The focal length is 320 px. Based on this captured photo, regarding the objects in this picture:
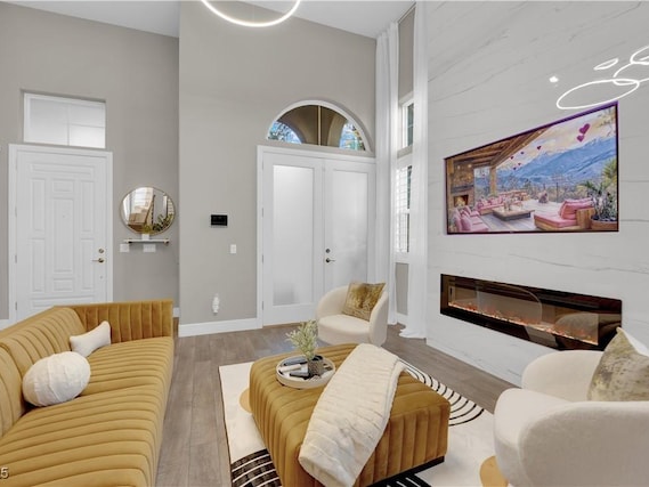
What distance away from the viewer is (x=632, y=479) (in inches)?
47.9

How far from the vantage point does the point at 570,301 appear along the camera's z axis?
2.52m

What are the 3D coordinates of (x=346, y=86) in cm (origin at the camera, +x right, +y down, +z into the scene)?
(33, -250, 503)

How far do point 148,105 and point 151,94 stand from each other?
0.19m

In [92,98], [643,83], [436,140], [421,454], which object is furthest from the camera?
[92,98]

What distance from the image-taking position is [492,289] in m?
3.13

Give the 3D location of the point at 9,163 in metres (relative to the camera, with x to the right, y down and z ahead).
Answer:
(-4.26, -1.08, 4.05)

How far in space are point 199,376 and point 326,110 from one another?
419 centimetres

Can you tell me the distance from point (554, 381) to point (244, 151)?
4081 mm

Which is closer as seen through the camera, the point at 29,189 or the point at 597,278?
the point at 597,278

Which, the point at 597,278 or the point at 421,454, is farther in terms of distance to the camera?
the point at 597,278

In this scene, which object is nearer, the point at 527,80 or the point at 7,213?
the point at 527,80

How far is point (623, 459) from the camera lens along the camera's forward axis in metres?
1.21

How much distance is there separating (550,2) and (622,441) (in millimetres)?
3115

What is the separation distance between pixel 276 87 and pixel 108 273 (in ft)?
12.1

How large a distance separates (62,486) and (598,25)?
12.9ft

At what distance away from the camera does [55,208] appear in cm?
429

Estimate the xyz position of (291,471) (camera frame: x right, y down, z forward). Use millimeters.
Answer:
(-148, 998, 1376)

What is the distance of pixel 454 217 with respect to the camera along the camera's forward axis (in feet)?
11.5

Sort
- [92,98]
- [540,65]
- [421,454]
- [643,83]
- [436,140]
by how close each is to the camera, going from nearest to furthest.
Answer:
[421,454]
[643,83]
[540,65]
[436,140]
[92,98]

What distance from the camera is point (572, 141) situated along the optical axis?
2477 mm

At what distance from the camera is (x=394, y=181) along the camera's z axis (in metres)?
4.88

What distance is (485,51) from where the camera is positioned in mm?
3165
